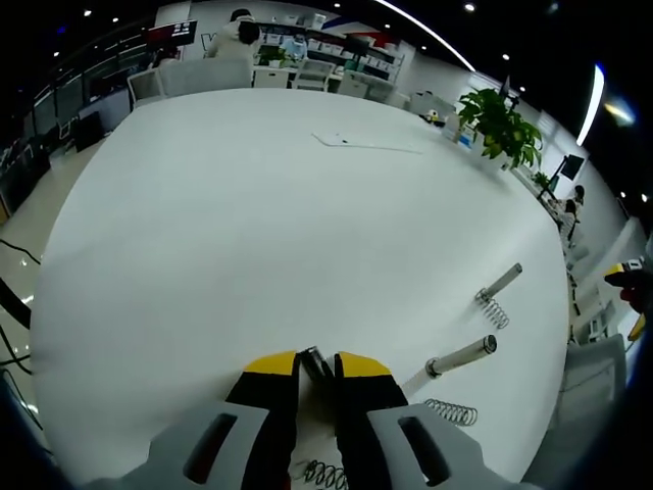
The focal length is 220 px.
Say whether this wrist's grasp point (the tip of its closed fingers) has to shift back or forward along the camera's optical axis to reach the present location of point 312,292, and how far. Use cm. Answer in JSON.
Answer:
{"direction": "forward", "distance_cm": 3.9}

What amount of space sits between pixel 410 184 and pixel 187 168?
322mm

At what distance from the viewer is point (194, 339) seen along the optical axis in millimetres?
113

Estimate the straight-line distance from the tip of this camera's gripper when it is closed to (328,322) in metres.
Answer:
0.03

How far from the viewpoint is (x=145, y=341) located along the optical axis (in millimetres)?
99

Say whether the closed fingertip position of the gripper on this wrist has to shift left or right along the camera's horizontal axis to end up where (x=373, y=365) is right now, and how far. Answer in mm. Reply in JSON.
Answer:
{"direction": "right", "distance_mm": 20}

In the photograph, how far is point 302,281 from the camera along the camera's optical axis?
0.16 meters

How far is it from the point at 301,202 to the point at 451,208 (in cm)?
24.5

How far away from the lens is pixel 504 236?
1.007 ft

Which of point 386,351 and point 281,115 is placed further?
point 281,115

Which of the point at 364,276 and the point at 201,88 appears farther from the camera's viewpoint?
the point at 201,88

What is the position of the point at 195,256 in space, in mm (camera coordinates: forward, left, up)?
(149, 98, -1)

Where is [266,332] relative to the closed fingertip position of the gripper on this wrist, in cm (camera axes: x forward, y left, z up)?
(1.3, 3.8, 0.9)

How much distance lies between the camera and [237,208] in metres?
0.19

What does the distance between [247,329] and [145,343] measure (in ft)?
0.25

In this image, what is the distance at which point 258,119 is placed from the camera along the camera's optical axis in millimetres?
363

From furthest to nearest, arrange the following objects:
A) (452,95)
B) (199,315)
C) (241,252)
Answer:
(452,95), (241,252), (199,315)

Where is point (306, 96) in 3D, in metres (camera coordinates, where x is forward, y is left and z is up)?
(0.619, 0.051, 0.568)

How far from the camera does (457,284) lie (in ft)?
0.63

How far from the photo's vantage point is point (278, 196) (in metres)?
0.21

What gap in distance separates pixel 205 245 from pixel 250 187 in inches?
3.48

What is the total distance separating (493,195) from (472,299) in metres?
0.47

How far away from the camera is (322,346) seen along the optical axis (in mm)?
130

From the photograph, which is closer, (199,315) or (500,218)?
(199,315)

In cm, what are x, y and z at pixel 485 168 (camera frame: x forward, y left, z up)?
(60.4, -63.5, 33.3)

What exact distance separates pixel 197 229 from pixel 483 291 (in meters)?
0.30

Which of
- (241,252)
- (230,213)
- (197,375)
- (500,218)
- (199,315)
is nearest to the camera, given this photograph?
(197,375)
